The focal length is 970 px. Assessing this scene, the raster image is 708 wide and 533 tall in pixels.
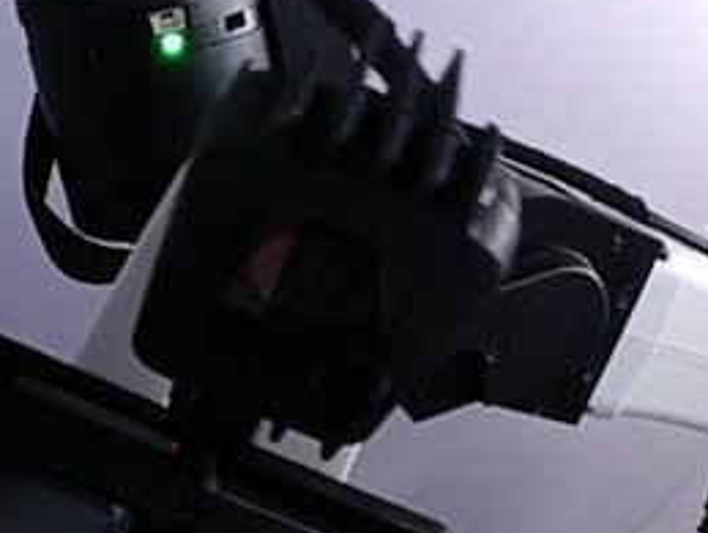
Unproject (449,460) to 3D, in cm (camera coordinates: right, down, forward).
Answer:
(6.0, 11.8, 58.6)

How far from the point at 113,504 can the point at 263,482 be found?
0.027 meters

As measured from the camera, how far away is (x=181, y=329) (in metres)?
0.115

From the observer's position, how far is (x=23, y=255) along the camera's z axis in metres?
0.525

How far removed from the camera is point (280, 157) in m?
0.094

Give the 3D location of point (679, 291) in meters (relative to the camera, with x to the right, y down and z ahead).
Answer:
(0.095, 0.006, 0.271)

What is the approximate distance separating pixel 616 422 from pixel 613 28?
24.3cm

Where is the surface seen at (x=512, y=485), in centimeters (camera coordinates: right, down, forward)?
(10.2, 13.6, 59.7)

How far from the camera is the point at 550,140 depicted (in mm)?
562

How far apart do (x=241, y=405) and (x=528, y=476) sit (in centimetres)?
50.3

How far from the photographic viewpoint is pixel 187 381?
0.123 m

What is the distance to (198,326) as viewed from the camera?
114 mm

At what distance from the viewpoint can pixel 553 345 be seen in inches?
9.82

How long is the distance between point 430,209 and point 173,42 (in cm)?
12.5

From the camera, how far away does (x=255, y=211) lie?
0.099m

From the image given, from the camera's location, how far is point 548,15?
1.796ft
